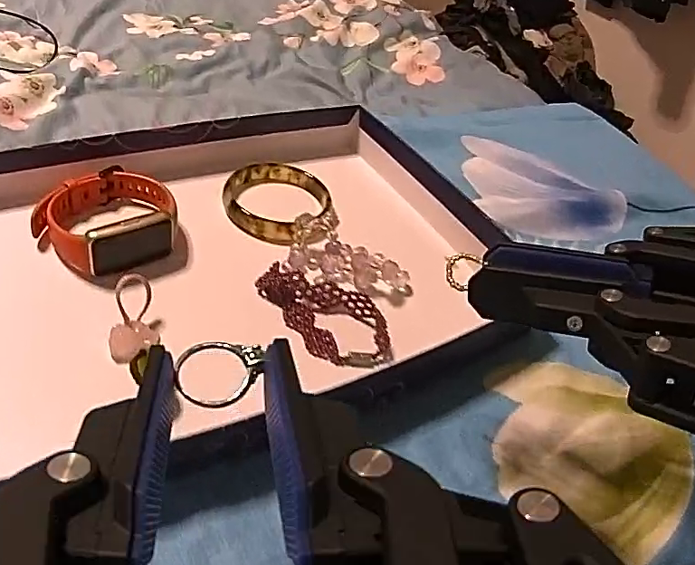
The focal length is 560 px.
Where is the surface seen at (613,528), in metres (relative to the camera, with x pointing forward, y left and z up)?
(0.210, -0.123, -0.109)

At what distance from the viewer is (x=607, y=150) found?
494 millimetres

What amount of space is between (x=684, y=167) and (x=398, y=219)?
4.980ft

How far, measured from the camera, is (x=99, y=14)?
2.538ft

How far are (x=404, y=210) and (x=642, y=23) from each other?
60.51 inches

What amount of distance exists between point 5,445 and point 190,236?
0.471ft

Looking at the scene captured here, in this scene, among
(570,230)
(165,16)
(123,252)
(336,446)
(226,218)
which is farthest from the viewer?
(165,16)

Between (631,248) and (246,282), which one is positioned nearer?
(631,248)

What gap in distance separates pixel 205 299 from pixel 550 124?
401 millimetres

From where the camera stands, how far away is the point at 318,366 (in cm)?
24.0

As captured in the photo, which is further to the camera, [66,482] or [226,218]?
[226,218]

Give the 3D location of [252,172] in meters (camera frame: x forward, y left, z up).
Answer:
(0.321, 0.055, 0.065)

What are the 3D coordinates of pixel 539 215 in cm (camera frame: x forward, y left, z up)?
(37.2, -13.6, 4.2)

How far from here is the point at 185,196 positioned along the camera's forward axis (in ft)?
0.98

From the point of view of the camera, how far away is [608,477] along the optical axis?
0.754 ft

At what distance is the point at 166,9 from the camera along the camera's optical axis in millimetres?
849

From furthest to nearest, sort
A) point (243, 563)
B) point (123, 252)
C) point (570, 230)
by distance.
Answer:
point (570, 230) > point (123, 252) > point (243, 563)

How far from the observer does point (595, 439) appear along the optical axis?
244 millimetres

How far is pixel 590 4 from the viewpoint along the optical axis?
4.995 ft

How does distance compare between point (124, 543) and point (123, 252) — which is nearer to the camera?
point (124, 543)

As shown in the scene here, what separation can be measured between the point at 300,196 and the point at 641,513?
25.6cm

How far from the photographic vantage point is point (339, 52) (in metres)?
0.78

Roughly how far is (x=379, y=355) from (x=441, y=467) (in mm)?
60
